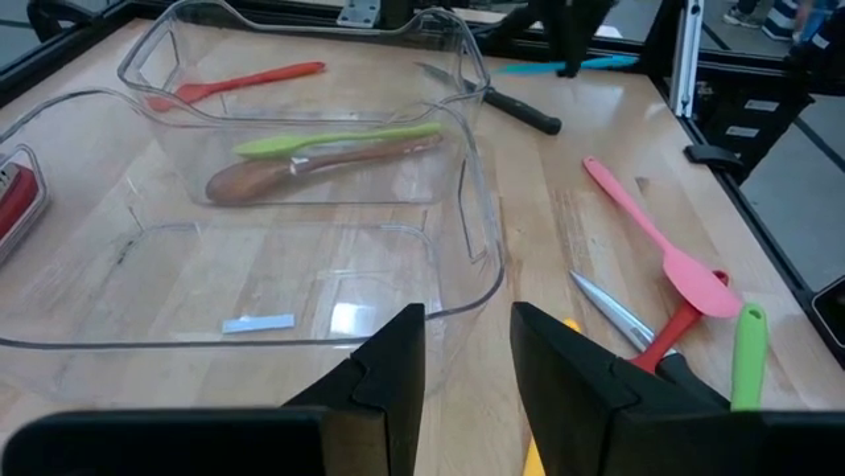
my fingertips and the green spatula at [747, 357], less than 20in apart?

Yes

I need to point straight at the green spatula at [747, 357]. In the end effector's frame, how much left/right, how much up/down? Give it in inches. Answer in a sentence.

Aligning the claw with the green spatula at [747, 357] in gripper coordinates takes 7.2in to the right and 3.8in down.

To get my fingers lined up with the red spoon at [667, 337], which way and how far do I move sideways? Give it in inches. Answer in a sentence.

To line the gripper up with the red spoon at [667, 337], it needs to move 5.9in to the right.

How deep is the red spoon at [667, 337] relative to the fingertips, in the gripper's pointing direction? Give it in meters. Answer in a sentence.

Measured along the approach axis, the fingertips are short of the red spoon at [667, 337] by 0.148m.

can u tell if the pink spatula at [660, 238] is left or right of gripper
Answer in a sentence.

To reach the pink spatula at [660, 238], the hand has to go right.

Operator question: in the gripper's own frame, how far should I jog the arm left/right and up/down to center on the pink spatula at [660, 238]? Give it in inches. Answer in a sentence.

To center the pink spatula at [660, 238] on the tool axis, the gripper moves 7.0in to the right and 2.3in down.

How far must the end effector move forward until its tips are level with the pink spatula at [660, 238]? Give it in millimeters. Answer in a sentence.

The approach depth from the fingertips to the pink spatula at [660, 238] is about 227mm.

